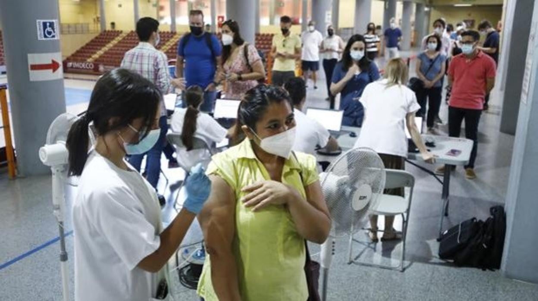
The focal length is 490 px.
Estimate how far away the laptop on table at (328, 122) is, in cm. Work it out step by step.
Edges: (306, 114), (342, 114)
Actual size ≈ 32.6 cm
Size in pixels = 342 - 306 = 36 px
Distance from the camera = focal length · actual size / size in pixels = 490 · 32.6 / 36 = 443.7 cm
